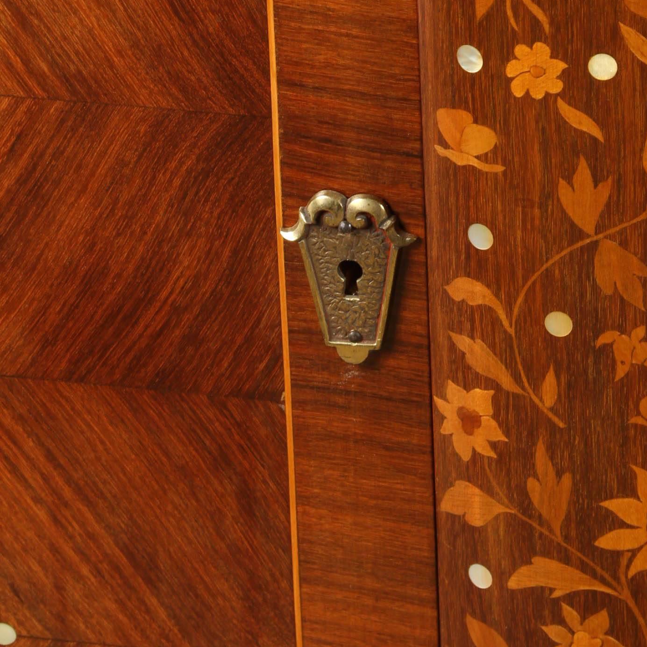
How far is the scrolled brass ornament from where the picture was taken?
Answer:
~103.4 centimetres.
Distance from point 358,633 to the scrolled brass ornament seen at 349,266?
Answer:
~15.7 centimetres.
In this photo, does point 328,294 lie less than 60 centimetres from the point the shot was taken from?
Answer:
No.
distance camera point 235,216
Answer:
~104.1 centimetres.
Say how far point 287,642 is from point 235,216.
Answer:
~18.3 centimetres.
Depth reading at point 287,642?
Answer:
~108.7 centimetres.
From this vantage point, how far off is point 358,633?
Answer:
~107.5 centimetres.
